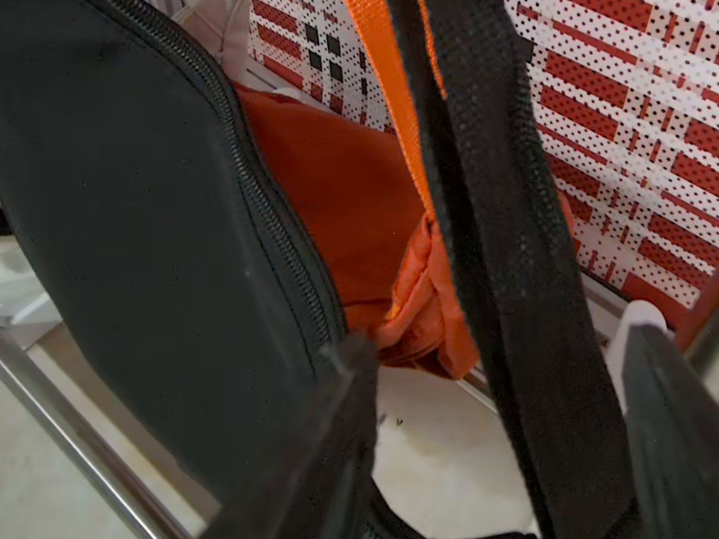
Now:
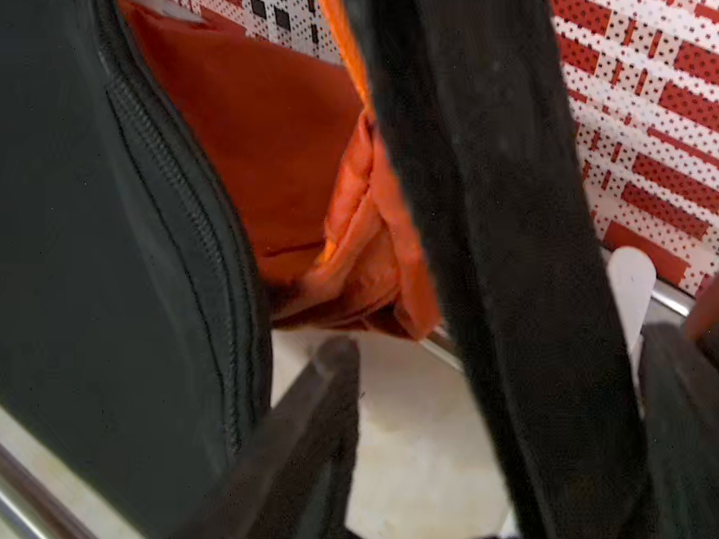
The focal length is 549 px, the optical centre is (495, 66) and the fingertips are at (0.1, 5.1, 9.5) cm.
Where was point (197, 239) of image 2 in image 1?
[305, 299]
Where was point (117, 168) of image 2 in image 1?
[244, 241]
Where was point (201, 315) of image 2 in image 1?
[308, 358]
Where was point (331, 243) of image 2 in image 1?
[397, 304]
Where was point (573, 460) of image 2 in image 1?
[574, 478]
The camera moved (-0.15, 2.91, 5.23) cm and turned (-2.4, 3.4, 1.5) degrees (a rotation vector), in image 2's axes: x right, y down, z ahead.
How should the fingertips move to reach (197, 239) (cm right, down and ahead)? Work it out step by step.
Match in image 1: (305, 299)
Lens distortion: small
Without the rotation = (305, 299) rotated by (2.4, -3.4, -1.5) degrees = (277, 282)
Parallax in x = 277 − 197 = 80 px
Pixels from centre = 277 − 495 = -218 px
Depth = (focal length × move right − pixels from centre × move ahead) / parallax = (549 × (-0.15) − (-218) × 5.23) / 80 = (-82.35 − (-1140.14)) / 80 = 1057.79 / 80 = 13.2 cm
Right of the camera ≈ -7.2 cm
Down from the camera ≈ 3.9 cm
From the fingertips = (right, down, depth) − fingertips = (-7.2, 3.9, 13.2) − (0.1, 5.1, 9.5) = (-7.3, -1.2, 3.7) cm
Would the fingertips close on that exact spot? no
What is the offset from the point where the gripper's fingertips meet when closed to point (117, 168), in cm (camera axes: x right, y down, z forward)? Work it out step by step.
Match in image 1: (244, 241)
Lens distortion: small
Without the rotation = (244, 241) rotated by (2.4, -3.4, -1.5) degrees = (212, 228)
Parallax in x = 212 − 117 = 95 px
Pixels from centre = 212 − 495 = -283 px
Depth = (focal length × move right − pixels from centre × move ahead) / parallax = (549 × (-0.15) − (-283) × 5.23) / 95 = (-82.35 − (-1480.09)) / 95 = 1397.74 / 95 = 14.7 cm
Right of the camera = (x − centre x) × depth / focal length = (117 − 495) × 14.7 / 549 = -10.1 cm
Down from the camera = (y − centre y) × depth / focal length = (168 − 66) × 14.7 / 549 = 2.7 cm
From the fingertips = (right, down, depth) − fingertips = (-10.1, 2.7, 14.7) − (0.1, 5.1, 9.5) = (-10.2, -2.4, 5.2) cm
Would the fingertips close on that exact spot? no
